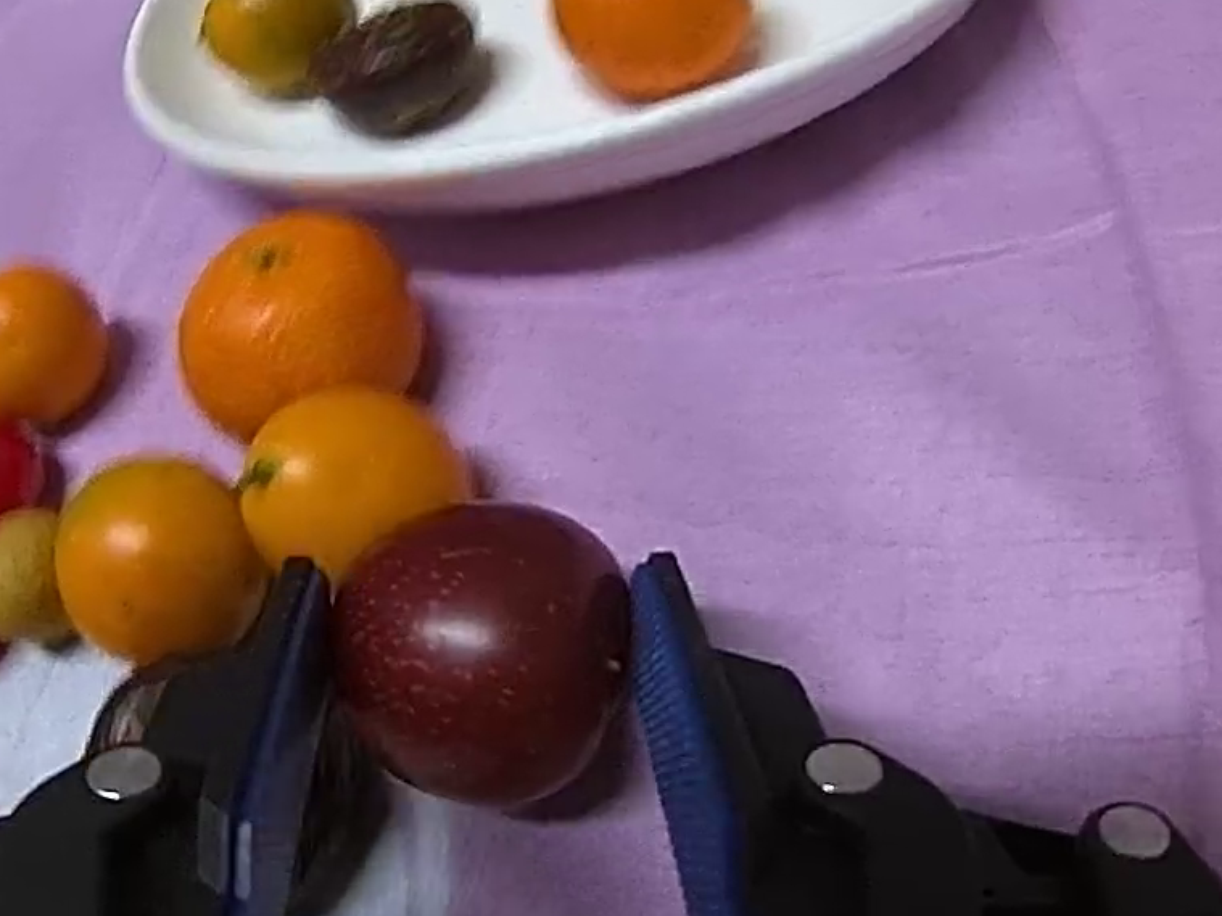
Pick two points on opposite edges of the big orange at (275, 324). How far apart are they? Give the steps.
True size ≈ 4.4 cm
Edge pixels: (176, 354), (411, 284)
Size in pixels = √((411 - 176)² + (354 - 284)²) = 245 px
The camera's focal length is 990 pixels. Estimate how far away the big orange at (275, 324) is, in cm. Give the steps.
Depth = focal length × true size / size in pixels = 990 × 4.4 / 245 = 17.8 cm
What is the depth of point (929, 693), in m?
0.118
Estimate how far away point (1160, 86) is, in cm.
16.6
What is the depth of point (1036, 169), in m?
0.168
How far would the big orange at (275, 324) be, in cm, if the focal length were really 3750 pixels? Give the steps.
Depth = focal length × true size / size in pixels = 3750 × 4.4 / 245 = 67.3 cm
